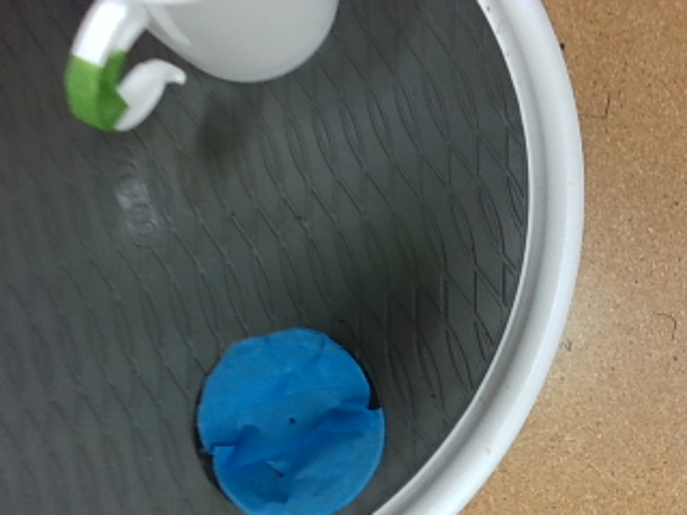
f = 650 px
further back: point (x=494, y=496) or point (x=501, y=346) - Point (x=494, y=496).
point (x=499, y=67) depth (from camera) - 0.225 m.
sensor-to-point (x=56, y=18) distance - 0.234 m.
